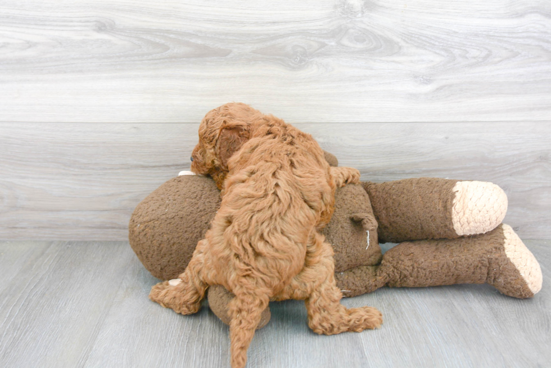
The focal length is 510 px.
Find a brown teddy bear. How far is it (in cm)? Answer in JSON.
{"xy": [356, 231], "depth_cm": 61.0}
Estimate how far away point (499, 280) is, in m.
0.610
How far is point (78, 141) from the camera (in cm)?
70.8
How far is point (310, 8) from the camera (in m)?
0.661
